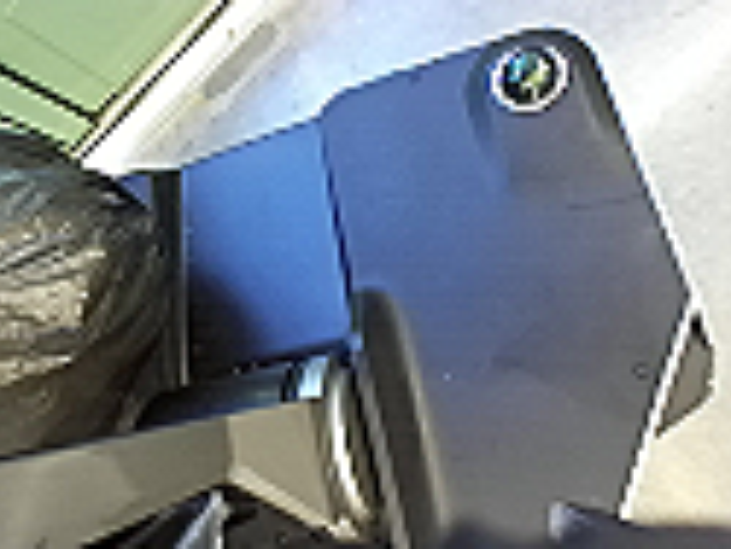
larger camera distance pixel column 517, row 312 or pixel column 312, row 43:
Pixel column 312, row 43.
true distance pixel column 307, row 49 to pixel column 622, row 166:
56.2 cm.
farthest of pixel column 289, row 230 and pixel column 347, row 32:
Pixel column 347, row 32.
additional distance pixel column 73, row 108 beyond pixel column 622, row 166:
42.9 cm.
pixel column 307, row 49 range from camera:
81.9 cm.
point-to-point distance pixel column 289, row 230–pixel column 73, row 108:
60.5 cm.
